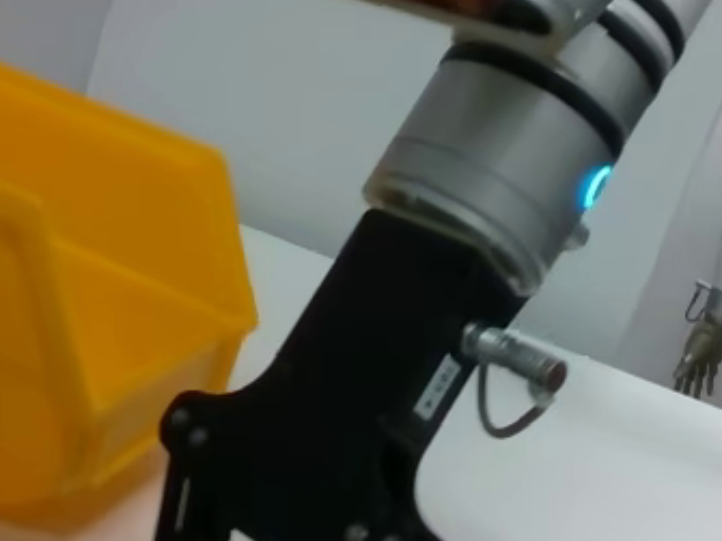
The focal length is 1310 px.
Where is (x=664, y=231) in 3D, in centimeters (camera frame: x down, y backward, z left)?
(-2.5, -84.3, -19.2)

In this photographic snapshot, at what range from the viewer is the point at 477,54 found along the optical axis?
1.111 feet

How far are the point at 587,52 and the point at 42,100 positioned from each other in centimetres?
27.9

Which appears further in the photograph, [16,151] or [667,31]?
[16,151]

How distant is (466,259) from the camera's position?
0.331 metres

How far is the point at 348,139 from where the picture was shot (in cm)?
87.0

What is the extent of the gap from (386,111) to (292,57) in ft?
0.238

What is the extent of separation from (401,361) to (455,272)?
0.026m

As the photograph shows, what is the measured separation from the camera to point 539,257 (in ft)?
1.097

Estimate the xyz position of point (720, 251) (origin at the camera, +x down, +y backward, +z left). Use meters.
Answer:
(-0.034, -2.326, -0.624)

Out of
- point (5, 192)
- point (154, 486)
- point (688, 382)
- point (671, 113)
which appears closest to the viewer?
point (5, 192)

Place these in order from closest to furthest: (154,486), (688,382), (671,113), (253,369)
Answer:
(154,486) → (253,369) → (671,113) → (688,382)

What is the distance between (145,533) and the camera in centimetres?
47.6

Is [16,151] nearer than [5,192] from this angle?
No

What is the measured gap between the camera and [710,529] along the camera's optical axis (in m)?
0.646

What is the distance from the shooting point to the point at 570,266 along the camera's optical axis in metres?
0.861

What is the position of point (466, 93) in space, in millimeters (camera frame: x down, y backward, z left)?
(-45, -338, -27)

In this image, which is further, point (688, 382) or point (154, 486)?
point (688, 382)

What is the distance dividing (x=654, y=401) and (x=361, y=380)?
49.7 cm

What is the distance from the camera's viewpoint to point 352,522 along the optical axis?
0.328 meters

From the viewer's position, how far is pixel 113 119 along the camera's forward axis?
0.533 m

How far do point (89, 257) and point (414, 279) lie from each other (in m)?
0.247

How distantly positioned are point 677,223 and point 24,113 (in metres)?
2.020
